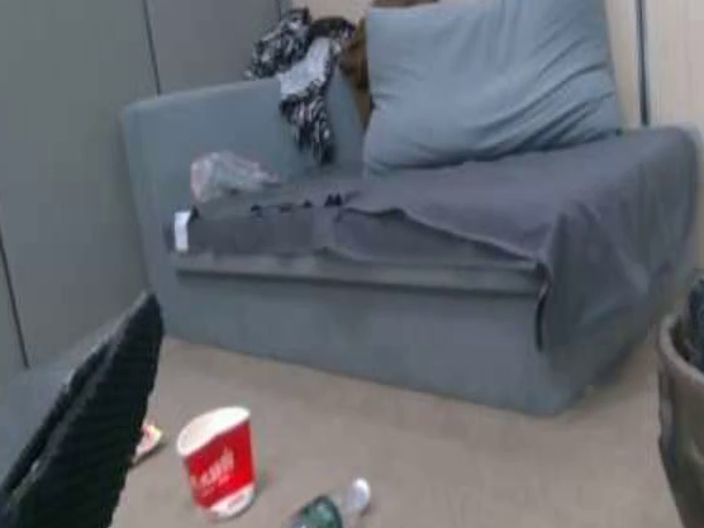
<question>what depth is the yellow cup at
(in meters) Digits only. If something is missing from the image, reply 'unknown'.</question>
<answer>unknown</answer>
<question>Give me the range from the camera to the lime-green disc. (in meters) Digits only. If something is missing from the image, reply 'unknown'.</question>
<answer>unknown</answer>
<question>In terms of distance to the camera, which is greater: the spot at (184, 364) or the spot at (617, 465)?</question>
<answer>spot at (184, 364)</answer>
<question>From the camera, how far is the cup, in meters? Digits only. If something is missing from the image, reply 'unknown'.</question>
<answer>0.90</answer>
